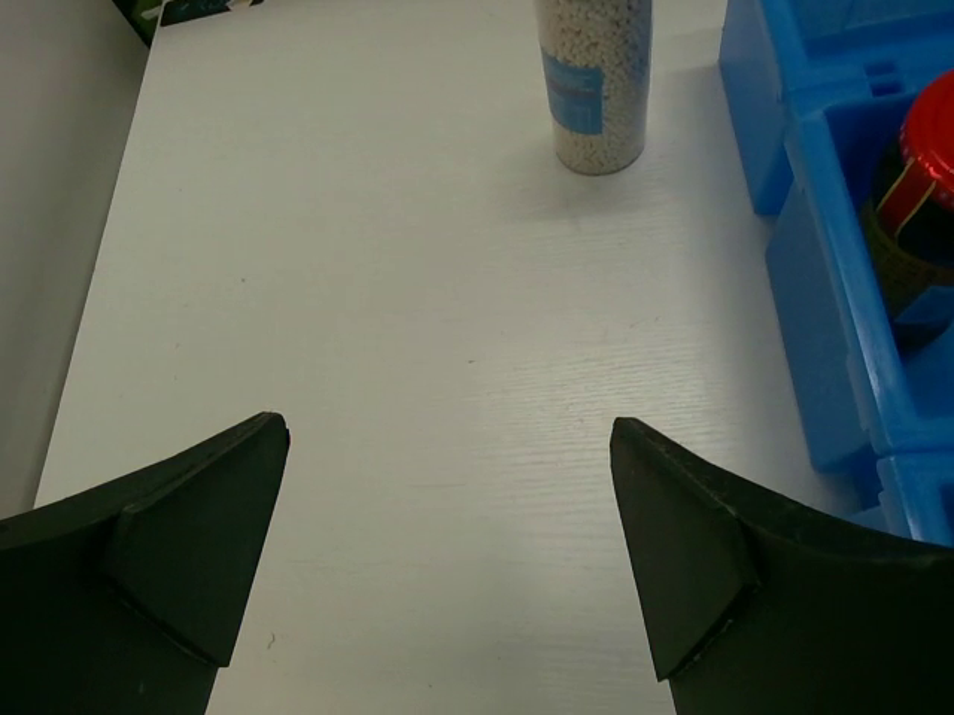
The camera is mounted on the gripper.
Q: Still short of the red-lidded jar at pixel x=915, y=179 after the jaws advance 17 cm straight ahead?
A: nope
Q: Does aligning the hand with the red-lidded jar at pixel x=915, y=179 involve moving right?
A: yep
